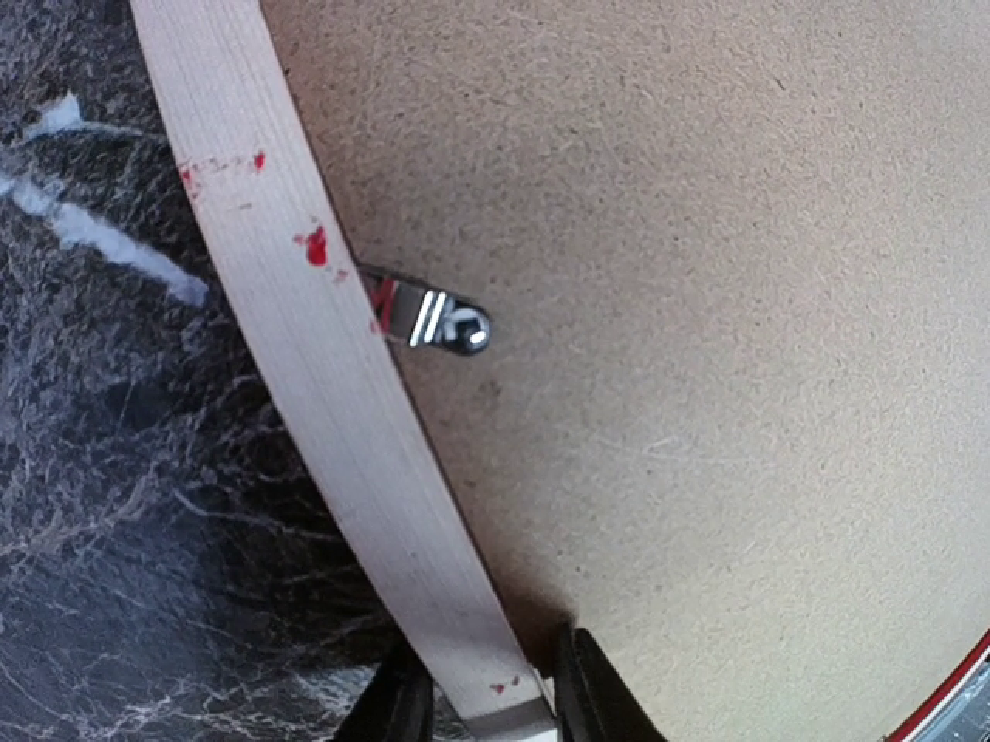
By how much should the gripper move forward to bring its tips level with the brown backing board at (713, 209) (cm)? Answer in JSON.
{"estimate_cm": 2.6}
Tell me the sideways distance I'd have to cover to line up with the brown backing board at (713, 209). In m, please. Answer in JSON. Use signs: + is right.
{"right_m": 0.038}
